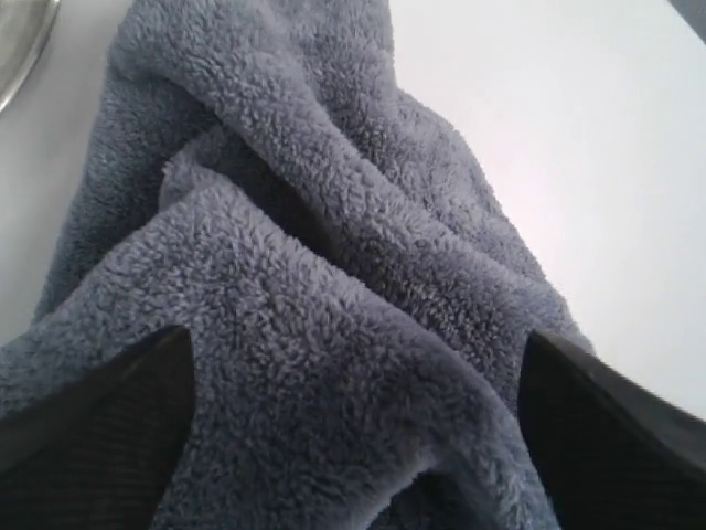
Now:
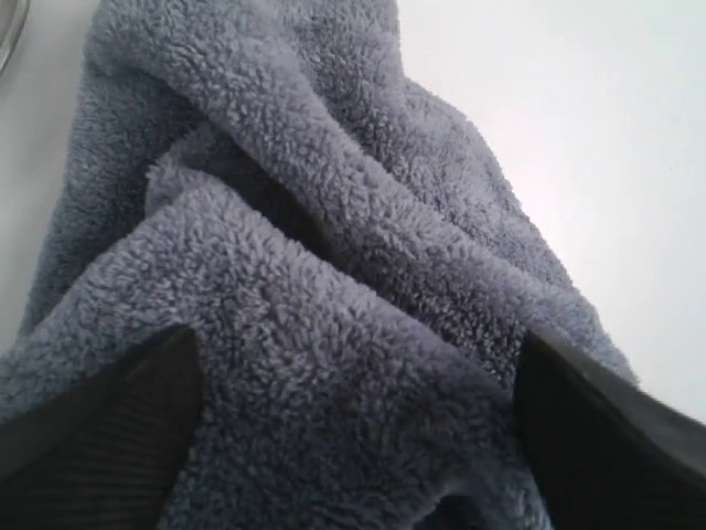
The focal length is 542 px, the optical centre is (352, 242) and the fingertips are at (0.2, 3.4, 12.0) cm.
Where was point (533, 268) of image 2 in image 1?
[510, 263]
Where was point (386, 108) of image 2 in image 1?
[381, 118]
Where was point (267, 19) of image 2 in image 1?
[276, 34]
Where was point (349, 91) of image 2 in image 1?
[348, 101]
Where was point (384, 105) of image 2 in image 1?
[379, 115]
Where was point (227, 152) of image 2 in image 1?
[237, 153]
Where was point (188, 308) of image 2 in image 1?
[195, 295]
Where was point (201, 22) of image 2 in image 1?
[219, 37]
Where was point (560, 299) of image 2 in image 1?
[534, 290]
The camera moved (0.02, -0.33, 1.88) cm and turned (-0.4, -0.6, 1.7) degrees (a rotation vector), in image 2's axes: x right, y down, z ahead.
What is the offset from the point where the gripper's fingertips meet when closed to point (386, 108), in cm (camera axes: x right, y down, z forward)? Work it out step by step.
In image 1: (381, 118)
Lens distortion: small
Without the rotation = (381, 118) rotated by (0.4, 0.6, -1.7) degrees = (383, 113)
Parallax in y = 113 − 108 = 5 px, too small to triangulate
Depth ≈ 15.7 cm
Right of the camera = (x − centre x) × depth ÷ focal length = (386 − 352) × 15.7 ÷ 542 = 1.0 cm
Down from the camera = (y − centre y) × depth ÷ focal length = (108 − 242) × 15.7 ÷ 542 = -3.9 cm
Offset = (right, down, depth) − fingertips = (1.0, -3.9, 15.7) − (0.2, 3.4, 12.0) = (0.8, -7.3, 3.7) cm
Between the fingers? no
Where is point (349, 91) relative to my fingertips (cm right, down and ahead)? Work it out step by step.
In image 1: (348, 101)
Lens distortion: small
Without the rotation = (348, 101) rotated by (0.4, 0.6, -1.7) degrees = (349, 97)
Parallax in y = 97 − 91 = 6 px, too small to triangulate
Depth ≈ 15.8 cm
Right of the camera = (x − centre x) × depth ÷ focal length = (349 − 352) × 15.8 ÷ 542 = -0.1 cm
Down from the camera = (y − centre y) × depth ÷ focal length = (91 − 242) × 15.8 ÷ 542 = -4.4 cm
Offset = (right, down, depth) − fingertips = (-0.1, -4.4, 15.8) − (0.2, 3.4, 12.0) = (-0.3, -7.8, 3.8) cm
Between the fingers? no
